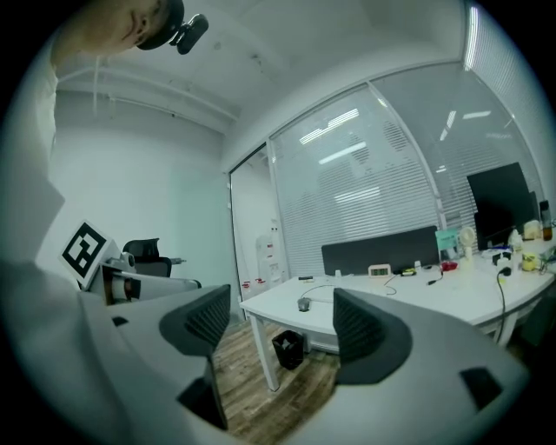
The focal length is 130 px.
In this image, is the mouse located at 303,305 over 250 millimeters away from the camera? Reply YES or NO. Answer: YES.
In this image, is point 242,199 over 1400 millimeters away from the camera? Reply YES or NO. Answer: YES.
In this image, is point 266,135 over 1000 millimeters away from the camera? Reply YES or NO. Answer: YES.
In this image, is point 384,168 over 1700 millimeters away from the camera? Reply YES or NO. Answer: NO.
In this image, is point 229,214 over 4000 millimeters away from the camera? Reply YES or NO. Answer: NO.
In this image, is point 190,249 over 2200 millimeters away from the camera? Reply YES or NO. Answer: NO.
